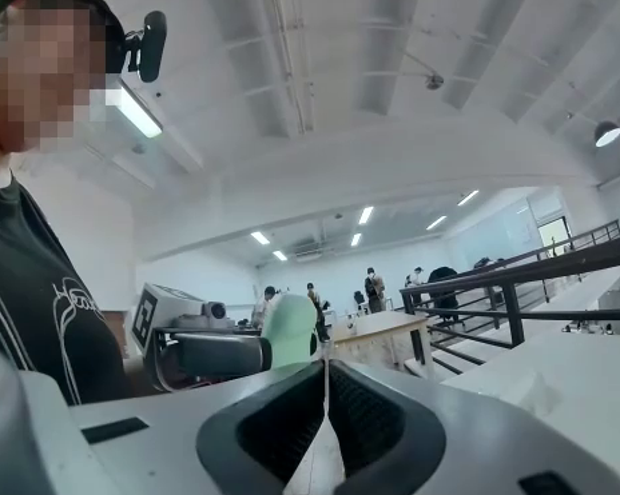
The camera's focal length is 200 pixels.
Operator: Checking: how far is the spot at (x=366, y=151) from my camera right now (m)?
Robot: Approximately 2.67 metres
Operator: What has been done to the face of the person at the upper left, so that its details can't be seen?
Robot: Pixelated
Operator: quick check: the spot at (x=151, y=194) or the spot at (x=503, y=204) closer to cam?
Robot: The spot at (x=151, y=194)
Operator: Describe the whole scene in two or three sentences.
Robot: A wide-angle view shows a large white room with a sloping, beamed ceiling and several people standing in the background. A person in a dark top is close by on the left, near some grey and black equipment and a pale green rounded object. Dark railings run along the right side, and black gripper jaws are at the bottom of the view.
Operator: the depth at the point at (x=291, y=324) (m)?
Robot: Approximately 0.13 metres
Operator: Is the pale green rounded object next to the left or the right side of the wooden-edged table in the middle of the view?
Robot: Left
